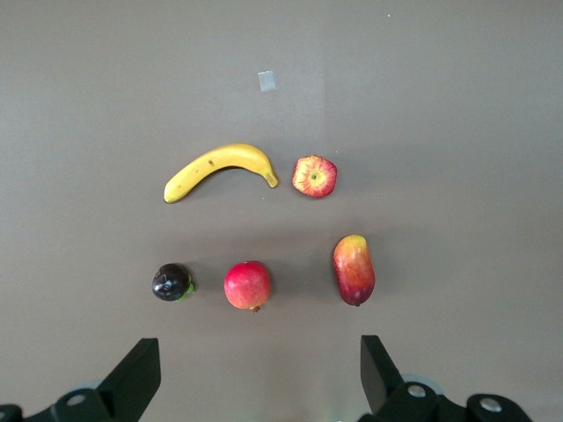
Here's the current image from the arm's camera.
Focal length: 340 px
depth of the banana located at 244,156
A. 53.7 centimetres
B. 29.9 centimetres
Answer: A
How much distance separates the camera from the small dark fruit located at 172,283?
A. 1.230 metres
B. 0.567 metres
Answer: B
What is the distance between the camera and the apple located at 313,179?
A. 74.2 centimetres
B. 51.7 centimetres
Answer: B
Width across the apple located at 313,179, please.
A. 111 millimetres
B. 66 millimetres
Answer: B
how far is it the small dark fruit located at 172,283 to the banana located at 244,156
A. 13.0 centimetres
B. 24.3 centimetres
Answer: B
